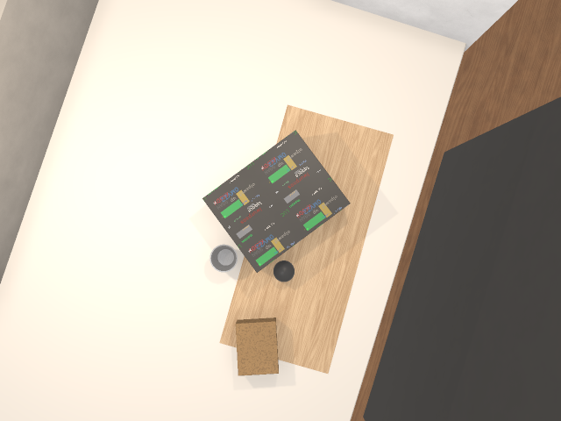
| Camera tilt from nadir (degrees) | 3° |
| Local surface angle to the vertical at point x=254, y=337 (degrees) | 90° |
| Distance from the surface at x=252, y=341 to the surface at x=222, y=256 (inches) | 7 in |
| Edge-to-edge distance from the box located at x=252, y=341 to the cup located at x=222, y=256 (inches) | 4 in |
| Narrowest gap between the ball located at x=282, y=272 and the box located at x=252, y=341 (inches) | 3 in |
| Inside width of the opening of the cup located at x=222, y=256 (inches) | 2 in |
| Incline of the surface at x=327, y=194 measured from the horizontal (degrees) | 0° |
